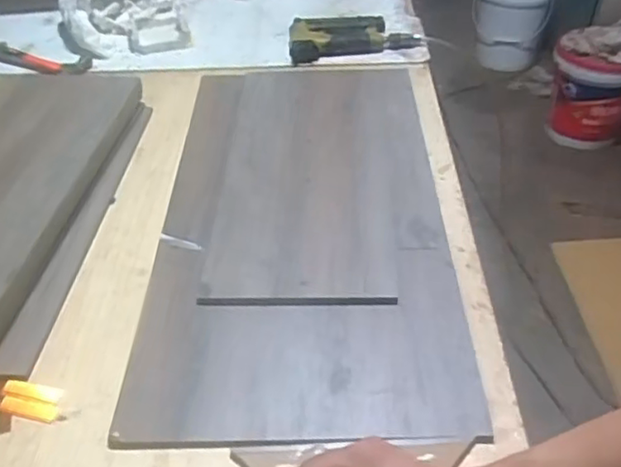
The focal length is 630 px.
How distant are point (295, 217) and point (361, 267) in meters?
0.123

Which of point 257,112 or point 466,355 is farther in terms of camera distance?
point 257,112

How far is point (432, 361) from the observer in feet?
2.231

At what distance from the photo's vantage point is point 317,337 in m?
0.707

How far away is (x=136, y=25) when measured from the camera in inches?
52.59

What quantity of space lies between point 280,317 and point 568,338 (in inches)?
52.30

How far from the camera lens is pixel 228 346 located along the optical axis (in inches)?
27.34

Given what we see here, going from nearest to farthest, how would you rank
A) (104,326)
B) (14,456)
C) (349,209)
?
(14,456), (104,326), (349,209)

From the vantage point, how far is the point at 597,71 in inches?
90.78

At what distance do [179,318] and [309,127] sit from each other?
1.317 feet

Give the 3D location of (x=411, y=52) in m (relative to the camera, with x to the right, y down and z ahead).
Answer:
(0.197, -0.353, 1.238)

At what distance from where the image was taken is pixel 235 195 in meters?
0.868

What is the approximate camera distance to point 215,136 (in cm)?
100.0

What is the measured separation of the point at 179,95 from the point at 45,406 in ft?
2.039

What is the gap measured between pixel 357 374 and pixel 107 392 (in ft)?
0.858

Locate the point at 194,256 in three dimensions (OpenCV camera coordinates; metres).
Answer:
(-0.147, 0.029, 0.807)

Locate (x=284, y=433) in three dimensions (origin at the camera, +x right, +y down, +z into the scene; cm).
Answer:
(-2.6, 19.4, 61.6)

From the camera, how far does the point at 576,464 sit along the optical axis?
1.365ft

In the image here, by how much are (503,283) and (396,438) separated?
4.601ft

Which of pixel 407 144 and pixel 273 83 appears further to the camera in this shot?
pixel 273 83

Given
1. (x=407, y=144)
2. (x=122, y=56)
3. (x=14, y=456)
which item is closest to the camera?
(x=14, y=456)

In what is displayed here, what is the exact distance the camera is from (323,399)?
2.091 ft

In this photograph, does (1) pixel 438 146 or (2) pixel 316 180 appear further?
(1) pixel 438 146
